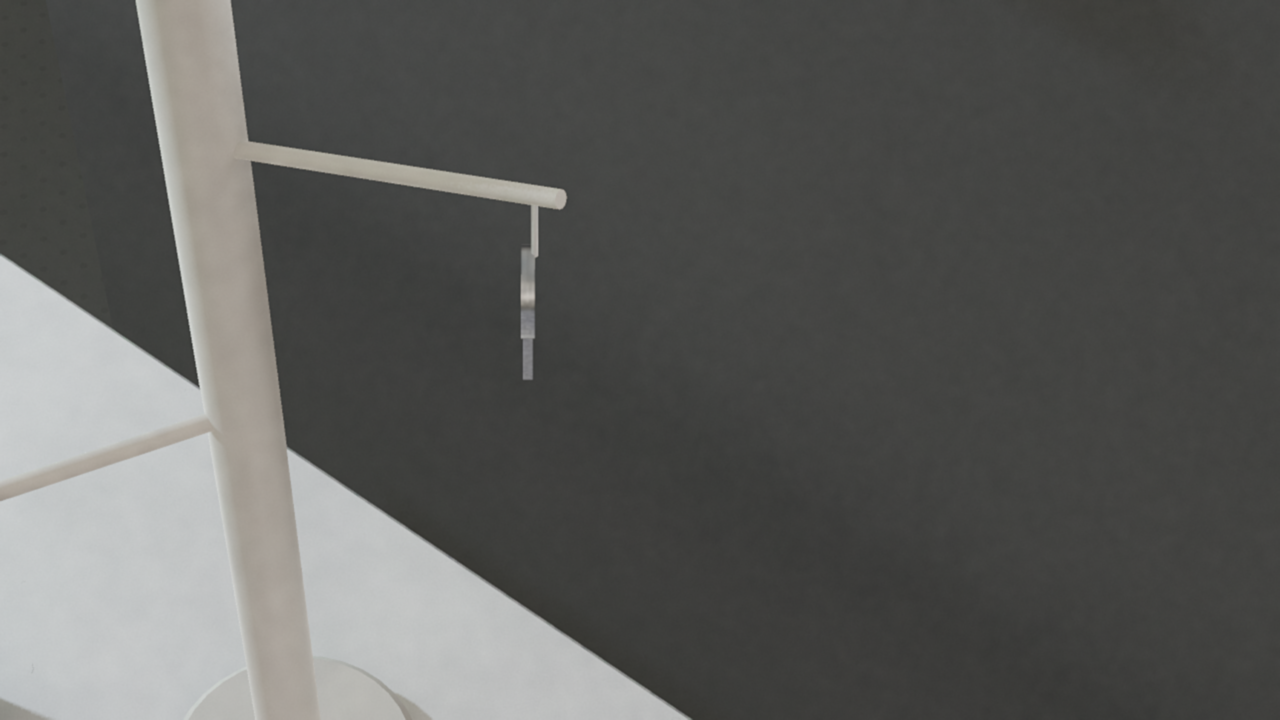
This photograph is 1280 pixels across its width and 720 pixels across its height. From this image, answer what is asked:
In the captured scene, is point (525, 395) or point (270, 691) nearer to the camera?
point (270, 691)

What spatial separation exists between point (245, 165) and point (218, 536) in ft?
1.349

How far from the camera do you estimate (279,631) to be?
97.1 cm

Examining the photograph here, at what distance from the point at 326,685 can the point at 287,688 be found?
0.094 metres

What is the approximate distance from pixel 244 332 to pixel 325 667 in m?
0.307

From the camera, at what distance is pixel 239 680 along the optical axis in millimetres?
1098

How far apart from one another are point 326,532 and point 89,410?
130 mm

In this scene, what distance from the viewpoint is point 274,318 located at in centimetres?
138.9

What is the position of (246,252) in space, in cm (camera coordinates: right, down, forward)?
(-12.1, -3.3, 80.2)

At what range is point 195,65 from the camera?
0.730m

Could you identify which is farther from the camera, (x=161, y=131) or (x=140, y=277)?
(x=140, y=277)

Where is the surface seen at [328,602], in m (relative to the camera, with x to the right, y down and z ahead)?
(-0.136, 0.106, 1.139)

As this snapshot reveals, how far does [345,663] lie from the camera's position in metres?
1.107

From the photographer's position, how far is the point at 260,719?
3.379 ft

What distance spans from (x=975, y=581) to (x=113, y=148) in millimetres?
533

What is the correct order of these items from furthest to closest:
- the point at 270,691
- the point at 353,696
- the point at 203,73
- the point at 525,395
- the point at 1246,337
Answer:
the point at 525,395 > the point at 353,696 > the point at 270,691 > the point at 1246,337 > the point at 203,73

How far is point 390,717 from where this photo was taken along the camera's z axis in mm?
1090

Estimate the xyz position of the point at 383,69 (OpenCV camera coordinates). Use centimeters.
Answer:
(-11.4, -12.9, 115.9)

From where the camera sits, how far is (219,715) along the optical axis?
1087mm

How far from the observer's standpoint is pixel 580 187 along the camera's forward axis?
1.122 m

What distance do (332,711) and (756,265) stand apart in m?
0.257

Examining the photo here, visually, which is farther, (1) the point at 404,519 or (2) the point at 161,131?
(1) the point at 404,519

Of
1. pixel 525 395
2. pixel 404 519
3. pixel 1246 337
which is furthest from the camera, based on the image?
pixel 404 519
